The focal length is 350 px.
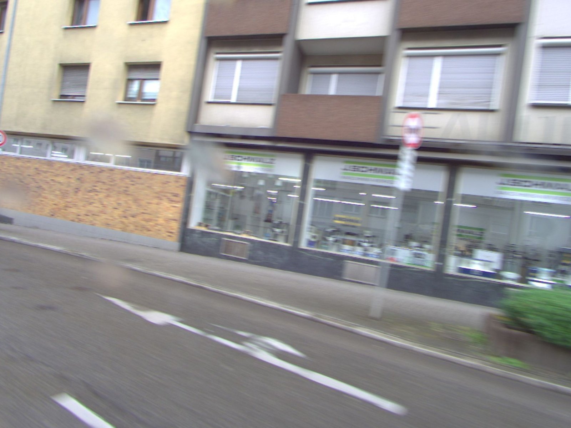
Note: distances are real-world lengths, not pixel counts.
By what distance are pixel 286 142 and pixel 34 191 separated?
433 inches

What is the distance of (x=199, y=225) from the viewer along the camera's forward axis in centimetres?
1198

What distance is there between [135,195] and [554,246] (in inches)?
629

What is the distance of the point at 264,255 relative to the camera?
10.6 metres

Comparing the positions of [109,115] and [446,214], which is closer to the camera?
[446,214]

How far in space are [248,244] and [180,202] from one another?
2.89 meters

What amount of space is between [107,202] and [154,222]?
226cm

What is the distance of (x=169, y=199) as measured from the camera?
11954mm

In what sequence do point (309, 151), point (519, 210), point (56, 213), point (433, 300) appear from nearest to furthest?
point (433, 300) → point (309, 151) → point (519, 210) → point (56, 213)

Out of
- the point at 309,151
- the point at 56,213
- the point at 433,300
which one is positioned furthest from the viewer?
the point at 56,213

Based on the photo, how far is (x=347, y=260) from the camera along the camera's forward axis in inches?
381

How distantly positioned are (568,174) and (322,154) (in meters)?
5.91

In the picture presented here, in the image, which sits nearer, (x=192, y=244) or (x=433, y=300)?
(x=433, y=300)

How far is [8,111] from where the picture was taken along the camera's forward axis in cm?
1449

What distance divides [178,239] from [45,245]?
12.1ft

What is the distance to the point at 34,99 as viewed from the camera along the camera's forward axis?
14.0 metres

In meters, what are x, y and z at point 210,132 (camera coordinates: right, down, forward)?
(-2.31, -2.42, 10.94)

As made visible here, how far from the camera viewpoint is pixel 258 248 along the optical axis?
1060 centimetres

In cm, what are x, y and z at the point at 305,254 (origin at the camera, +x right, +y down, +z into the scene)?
(58, 113, 1007)

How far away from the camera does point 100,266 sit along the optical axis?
8.19 m

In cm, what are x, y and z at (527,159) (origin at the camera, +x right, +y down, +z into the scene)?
(562, -122, 819)

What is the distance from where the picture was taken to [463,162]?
8.97 metres

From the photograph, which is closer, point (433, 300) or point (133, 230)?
point (433, 300)
